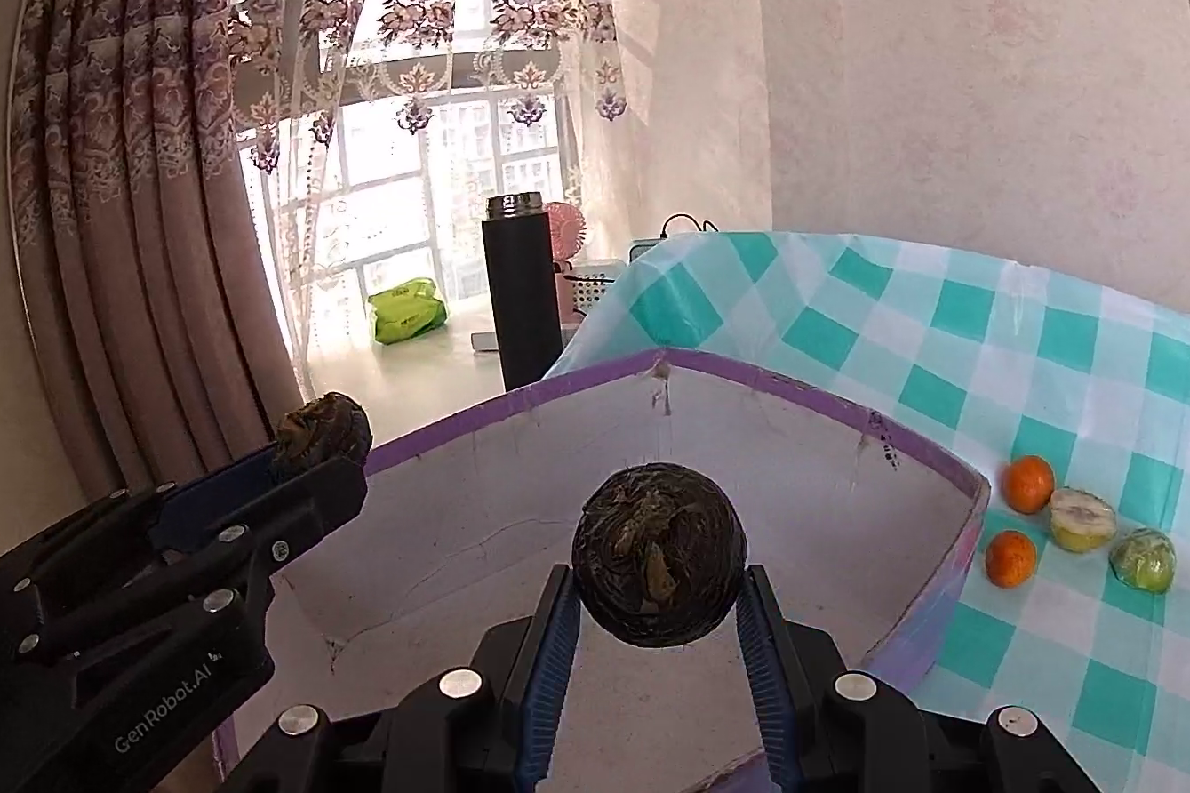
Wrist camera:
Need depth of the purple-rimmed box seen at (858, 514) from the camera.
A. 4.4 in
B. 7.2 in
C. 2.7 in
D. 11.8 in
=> D
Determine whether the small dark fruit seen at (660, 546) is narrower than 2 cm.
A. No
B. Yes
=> A
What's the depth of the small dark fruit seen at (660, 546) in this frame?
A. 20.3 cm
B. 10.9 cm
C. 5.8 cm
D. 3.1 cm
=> B
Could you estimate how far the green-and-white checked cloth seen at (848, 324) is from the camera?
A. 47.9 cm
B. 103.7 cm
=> A
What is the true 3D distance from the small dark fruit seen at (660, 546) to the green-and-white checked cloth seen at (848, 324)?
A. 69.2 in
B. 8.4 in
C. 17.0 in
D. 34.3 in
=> C
